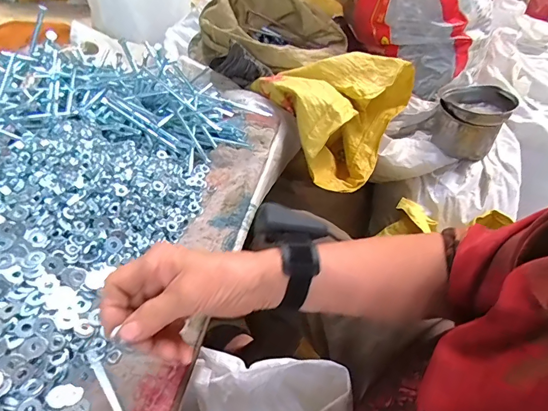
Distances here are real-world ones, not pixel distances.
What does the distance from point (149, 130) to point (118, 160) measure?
3.60 inches

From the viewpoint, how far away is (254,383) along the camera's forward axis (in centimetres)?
42.3

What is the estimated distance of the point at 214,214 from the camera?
0.518m

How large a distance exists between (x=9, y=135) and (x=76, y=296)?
0.764 ft

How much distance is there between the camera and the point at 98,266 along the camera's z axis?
0.445 meters

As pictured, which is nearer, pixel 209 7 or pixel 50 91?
pixel 50 91

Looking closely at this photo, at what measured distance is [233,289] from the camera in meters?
0.319

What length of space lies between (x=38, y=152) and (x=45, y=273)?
0.544 feet

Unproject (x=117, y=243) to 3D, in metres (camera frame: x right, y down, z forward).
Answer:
(-0.183, 0.044, 0.469)

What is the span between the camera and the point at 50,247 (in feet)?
1.460

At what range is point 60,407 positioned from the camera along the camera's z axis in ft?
1.196

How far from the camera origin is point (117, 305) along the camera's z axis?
31.7cm

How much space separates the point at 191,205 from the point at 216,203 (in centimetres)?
3.2

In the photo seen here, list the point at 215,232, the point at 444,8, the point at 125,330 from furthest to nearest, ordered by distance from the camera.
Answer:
the point at 444,8, the point at 215,232, the point at 125,330

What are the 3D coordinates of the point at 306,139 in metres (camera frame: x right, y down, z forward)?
(0.052, -0.106, 0.615)

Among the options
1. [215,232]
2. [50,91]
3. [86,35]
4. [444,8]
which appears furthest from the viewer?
[86,35]

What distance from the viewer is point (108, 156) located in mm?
517

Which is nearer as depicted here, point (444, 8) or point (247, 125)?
point (247, 125)

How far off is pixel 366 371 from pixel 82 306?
1.058 feet

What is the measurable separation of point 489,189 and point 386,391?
58.5 centimetres

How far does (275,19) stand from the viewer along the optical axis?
0.828 meters

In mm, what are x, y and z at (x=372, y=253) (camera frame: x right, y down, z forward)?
(91, 45, 353)

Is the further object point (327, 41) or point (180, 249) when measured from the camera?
point (327, 41)
